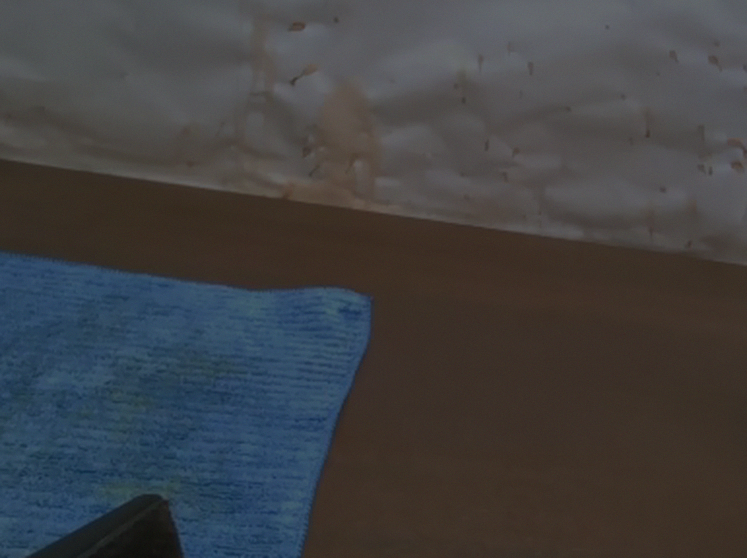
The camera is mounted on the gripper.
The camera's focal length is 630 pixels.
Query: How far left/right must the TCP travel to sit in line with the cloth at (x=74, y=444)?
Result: left: 20.5 centimeters
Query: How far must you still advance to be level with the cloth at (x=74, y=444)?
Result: about 16.2 centimeters
